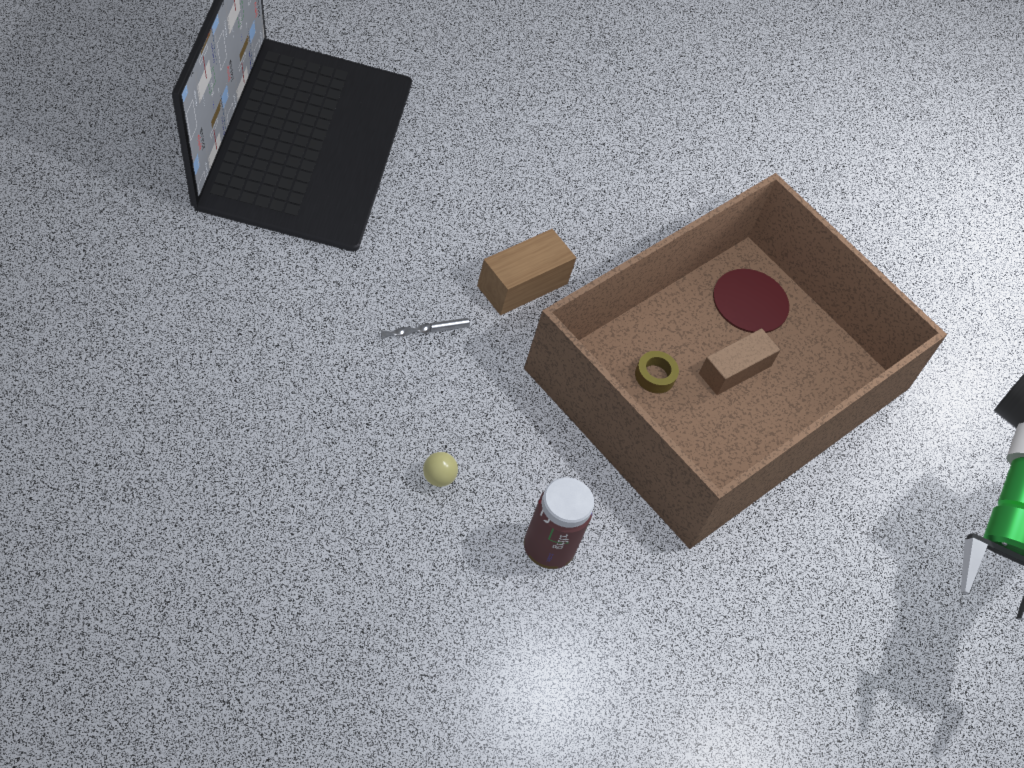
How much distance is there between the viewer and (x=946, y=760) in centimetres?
167.9

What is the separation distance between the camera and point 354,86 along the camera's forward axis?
2.061 metres

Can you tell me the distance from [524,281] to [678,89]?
0.481 meters

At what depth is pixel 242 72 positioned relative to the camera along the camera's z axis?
1994mm

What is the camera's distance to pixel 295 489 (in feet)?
5.650

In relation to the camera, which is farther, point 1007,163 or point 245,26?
point 1007,163

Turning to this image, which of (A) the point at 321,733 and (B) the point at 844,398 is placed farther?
(B) the point at 844,398

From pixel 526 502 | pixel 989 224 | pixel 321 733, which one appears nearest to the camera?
pixel 321 733

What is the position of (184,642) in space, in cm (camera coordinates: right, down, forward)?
(-34.1, 26.9, 160.0)

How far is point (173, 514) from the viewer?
1.679 m

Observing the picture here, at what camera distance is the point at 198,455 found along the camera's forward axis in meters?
1.724

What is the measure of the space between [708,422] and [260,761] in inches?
26.62

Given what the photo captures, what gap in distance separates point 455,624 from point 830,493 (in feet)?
1.628

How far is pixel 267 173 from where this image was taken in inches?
76.82

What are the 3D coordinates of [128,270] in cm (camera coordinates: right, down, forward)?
(-46.0, -13.6, 184.6)

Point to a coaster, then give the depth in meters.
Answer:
[751,300], 1.983 meters

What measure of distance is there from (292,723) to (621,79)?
1054 millimetres

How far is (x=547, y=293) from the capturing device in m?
1.939

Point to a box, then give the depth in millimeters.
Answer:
(739,361), 1881 millimeters
